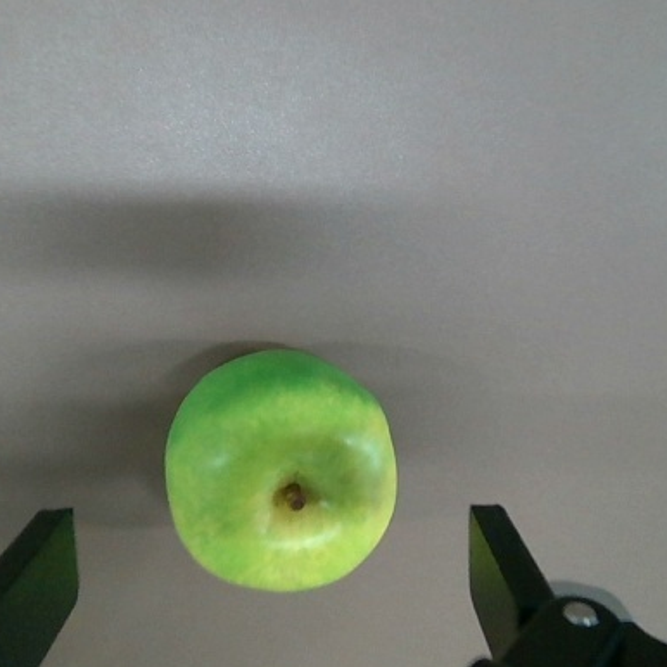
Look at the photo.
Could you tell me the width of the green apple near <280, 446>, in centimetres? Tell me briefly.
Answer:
Looks like 7.7 centimeters.
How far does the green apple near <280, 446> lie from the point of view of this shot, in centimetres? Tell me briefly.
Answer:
Close to 21.4 centimeters.
